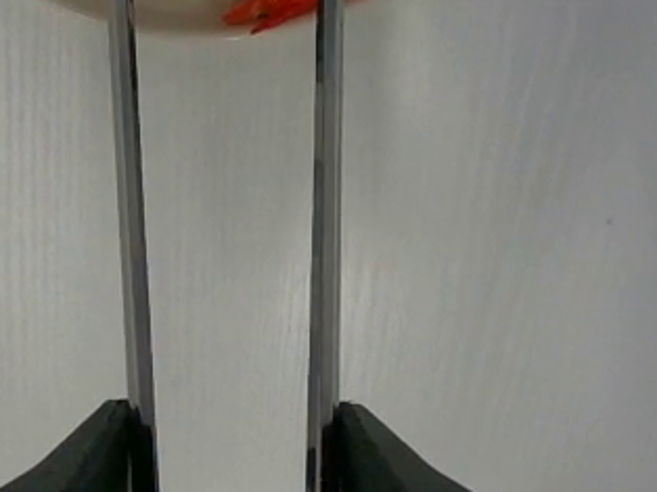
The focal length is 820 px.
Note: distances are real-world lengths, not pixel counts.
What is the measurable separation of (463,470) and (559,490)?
1.45 inches

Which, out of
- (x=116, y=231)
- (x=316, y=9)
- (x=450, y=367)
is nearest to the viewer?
(x=316, y=9)

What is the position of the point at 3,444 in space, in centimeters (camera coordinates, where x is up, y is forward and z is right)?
(-7.4, 28.8, -12.1)

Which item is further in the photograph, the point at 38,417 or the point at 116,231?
the point at 38,417

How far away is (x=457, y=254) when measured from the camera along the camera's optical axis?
0.891 ft

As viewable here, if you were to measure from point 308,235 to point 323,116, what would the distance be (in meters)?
0.04

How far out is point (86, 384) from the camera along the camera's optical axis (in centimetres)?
28.2

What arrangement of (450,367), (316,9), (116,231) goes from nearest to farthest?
1. (316,9)
2. (116,231)
3. (450,367)

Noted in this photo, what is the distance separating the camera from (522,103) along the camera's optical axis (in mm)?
257

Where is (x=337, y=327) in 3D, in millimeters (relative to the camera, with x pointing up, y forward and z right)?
(-27, 274, 3)

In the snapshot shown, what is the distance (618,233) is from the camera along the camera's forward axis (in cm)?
27.2

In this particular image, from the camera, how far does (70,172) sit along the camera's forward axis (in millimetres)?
258

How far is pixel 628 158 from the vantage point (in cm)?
26.4

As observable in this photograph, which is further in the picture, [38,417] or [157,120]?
[38,417]

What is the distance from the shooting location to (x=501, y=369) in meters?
0.29

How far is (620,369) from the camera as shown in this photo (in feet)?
0.94

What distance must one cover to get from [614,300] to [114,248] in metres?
0.17

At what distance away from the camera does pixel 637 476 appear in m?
0.30

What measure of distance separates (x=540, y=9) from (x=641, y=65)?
35 millimetres

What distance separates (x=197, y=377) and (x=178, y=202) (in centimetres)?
6.3

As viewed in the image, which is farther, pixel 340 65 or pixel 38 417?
pixel 38 417

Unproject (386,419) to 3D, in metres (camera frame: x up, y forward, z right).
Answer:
(-0.062, 0.290, 0.020)

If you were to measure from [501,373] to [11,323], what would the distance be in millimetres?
170
